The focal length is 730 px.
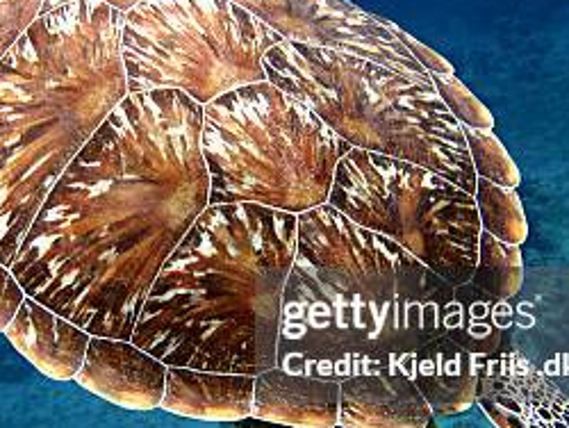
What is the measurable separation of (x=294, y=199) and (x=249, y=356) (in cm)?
50

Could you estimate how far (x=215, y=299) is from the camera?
7.34 feet

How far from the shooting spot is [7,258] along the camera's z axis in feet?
7.92

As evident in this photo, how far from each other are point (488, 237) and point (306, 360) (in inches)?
30.4

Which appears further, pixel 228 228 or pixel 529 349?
pixel 529 349

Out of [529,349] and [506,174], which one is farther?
[529,349]

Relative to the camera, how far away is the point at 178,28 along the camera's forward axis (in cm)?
251

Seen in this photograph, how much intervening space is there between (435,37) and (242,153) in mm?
18532

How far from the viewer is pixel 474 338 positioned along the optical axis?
2.52 m

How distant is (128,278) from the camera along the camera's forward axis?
227 cm

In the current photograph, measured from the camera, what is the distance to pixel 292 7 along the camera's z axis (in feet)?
9.44

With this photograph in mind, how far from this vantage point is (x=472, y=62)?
17092mm

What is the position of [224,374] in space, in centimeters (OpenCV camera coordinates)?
(-19, 48, 226)

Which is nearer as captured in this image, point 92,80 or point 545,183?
point 92,80

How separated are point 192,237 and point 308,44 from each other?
2.95 feet

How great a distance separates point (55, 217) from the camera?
2.36 m

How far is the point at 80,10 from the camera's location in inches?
102

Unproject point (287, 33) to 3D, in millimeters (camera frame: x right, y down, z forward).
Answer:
(5, -664, 2687)

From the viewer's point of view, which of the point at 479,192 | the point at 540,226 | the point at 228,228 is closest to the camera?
the point at 228,228

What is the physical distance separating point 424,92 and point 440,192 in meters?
0.48

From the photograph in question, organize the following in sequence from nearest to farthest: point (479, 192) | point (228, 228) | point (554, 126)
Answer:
point (228, 228)
point (479, 192)
point (554, 126)

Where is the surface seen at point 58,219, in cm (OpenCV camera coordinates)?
(-76, 2, 235)

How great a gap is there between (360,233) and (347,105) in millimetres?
472
